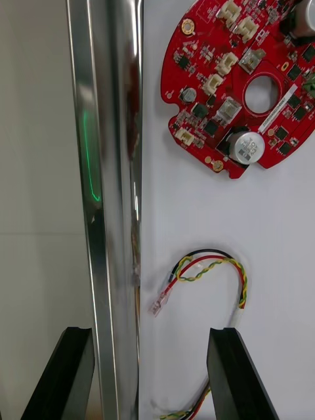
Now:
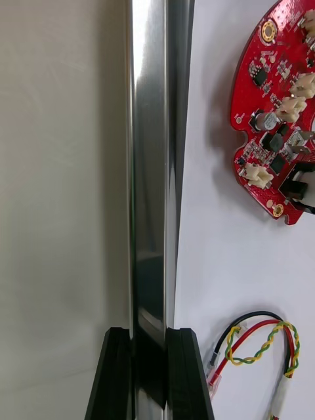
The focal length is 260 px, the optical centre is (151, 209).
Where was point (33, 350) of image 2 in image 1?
[297, 207]
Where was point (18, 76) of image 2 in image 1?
out of view
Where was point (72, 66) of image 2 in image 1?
out of view
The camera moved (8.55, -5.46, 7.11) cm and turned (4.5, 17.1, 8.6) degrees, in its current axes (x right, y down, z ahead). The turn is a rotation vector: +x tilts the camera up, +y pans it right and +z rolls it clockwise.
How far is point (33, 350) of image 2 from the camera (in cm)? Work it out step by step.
In image 1: (297, 207)
Lens distortion: small
Without the rotation = (297, 207) rotated by (-4.5, -17.1, -8.6) degrees = (207, 213)
Disparity in x = 207 - 33 = 174 px
Pixels from centre = 207 - 151 = 56 px
Depth = (focal length * move right - pixels from centre * move ahead) / disparity = (260 * 8.55 - 56 * 7.11) / 174 = (2223 - 398.16) / 174 = 1824.84 / 174 = 10.5 cm
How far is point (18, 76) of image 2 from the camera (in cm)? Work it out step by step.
In image 1: out of view, so can't triangulate
Estimated depth: about 8.5 cm
